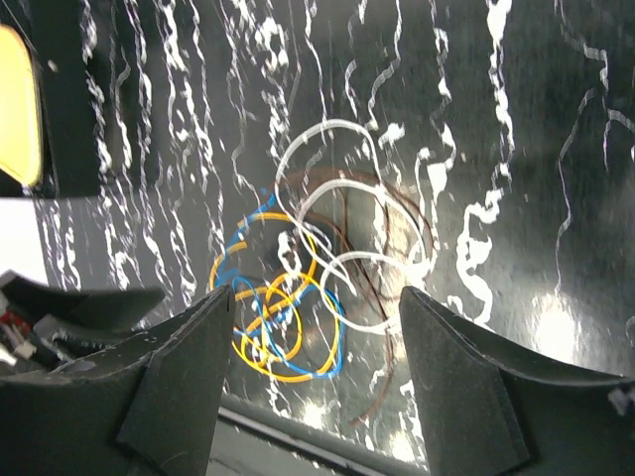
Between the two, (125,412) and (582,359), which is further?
(582,359)

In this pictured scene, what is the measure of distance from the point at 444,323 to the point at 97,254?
0.590m

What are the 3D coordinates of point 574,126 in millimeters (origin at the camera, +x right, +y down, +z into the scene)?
(156, -71, 237)

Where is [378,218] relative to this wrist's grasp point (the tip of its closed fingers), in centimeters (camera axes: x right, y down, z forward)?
(4.8, -3.9, 16.9)

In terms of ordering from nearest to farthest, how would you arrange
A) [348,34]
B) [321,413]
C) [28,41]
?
[348,34], [321,413], [28,41]

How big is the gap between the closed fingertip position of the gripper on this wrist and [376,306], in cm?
19.5

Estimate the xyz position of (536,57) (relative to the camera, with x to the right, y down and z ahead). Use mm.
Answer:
(135, -116, 241)

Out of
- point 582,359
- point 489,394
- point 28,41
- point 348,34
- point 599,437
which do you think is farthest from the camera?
point 28,41

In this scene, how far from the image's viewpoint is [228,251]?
41.8 cm

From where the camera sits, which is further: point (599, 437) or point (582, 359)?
point (582, 359)

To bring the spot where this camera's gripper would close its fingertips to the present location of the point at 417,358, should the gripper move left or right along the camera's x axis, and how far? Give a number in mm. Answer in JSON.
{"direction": "right", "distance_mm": 32}

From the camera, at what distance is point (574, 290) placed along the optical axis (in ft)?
0.829

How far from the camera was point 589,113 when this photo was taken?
23.2 centimetres

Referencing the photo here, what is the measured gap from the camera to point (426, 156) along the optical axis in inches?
11.35

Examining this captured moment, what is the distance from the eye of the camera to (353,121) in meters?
0.314

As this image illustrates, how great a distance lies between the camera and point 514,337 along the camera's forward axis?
0.913ft

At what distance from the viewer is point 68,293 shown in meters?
0.305

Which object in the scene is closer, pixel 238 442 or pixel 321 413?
pixel 321 413

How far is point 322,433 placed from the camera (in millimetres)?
398

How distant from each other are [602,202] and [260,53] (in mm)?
295

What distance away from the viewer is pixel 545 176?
25.0 centimetres

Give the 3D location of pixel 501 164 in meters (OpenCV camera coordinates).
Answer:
(0.122, -0.053, 0.262)

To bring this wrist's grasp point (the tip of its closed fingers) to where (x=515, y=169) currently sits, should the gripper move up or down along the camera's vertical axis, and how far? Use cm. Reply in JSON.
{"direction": "up", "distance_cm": 6.8}

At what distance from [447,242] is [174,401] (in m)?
0.244

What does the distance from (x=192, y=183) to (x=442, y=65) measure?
0.283 meters

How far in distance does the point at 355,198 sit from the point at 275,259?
10.9 centimetres

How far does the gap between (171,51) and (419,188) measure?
0.308 meters
